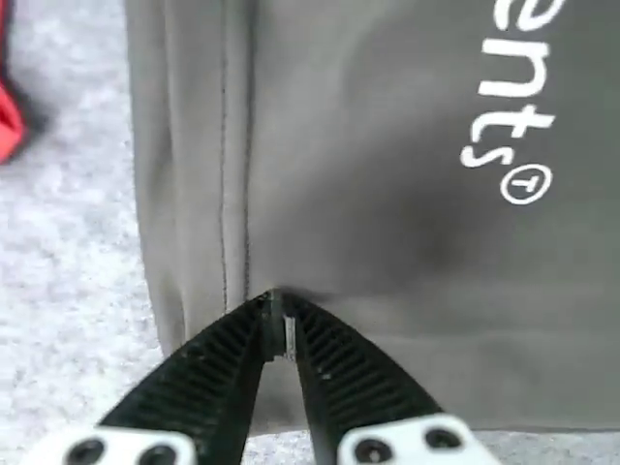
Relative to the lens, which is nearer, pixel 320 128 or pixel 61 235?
pixel 320 128

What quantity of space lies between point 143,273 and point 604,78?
0.425 ft

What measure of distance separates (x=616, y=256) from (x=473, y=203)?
0.047m

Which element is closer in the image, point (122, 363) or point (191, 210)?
point (191, 210)

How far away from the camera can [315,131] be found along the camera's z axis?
0.342ft

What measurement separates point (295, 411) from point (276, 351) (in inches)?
1.65

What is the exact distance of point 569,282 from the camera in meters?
0.127

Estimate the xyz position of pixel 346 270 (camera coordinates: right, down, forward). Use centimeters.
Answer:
(1.3, 1.2, 12.4)

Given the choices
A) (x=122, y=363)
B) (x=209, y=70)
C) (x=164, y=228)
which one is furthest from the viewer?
(x=122, y=363)

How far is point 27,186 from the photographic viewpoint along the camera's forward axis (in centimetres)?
11.8

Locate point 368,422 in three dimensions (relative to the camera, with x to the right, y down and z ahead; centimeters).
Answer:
(1.3, 3.5, 8.0)

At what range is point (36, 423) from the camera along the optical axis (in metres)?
0.167

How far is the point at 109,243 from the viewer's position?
0.127 meters

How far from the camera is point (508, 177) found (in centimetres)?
11.2

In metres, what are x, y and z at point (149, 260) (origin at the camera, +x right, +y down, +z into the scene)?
(-0.042, 0.009, 0.125)

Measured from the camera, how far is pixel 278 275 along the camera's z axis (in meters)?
0.124

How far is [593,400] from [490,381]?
0.040 meters

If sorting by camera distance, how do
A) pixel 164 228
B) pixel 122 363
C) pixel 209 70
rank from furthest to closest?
pixel 122 363
pixel 164 228
pixel 209 70

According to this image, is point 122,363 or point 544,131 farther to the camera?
point 122,363

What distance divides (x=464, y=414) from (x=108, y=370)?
121 mm

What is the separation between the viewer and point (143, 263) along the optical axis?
0.416 feet

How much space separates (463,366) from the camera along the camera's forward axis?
14.0 centimetres

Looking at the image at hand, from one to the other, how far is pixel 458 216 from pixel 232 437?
0.077 m
